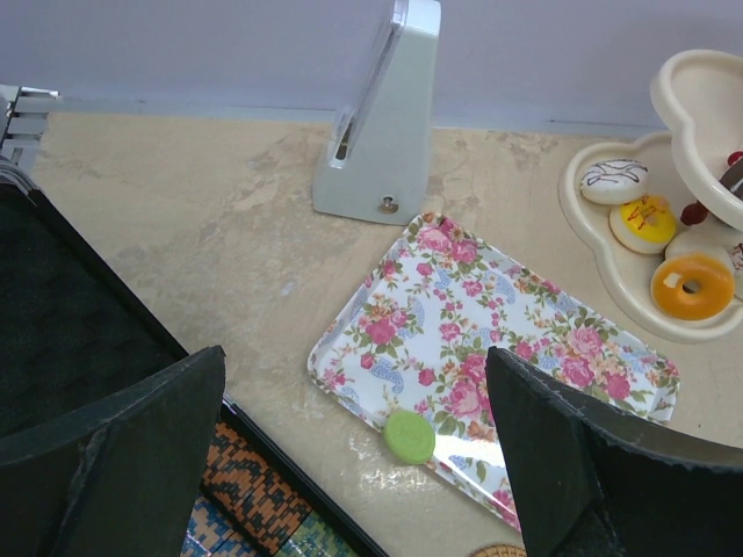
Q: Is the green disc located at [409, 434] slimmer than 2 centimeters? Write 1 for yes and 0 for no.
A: 0
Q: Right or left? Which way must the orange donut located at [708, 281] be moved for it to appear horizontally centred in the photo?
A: left
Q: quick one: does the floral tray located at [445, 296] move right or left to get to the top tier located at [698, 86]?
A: right
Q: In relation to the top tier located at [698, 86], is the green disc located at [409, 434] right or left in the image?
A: left
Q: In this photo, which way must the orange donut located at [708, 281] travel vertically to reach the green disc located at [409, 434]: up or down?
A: down
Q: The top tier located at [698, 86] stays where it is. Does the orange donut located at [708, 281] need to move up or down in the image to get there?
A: up
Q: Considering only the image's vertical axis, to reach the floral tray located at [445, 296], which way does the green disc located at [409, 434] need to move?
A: up
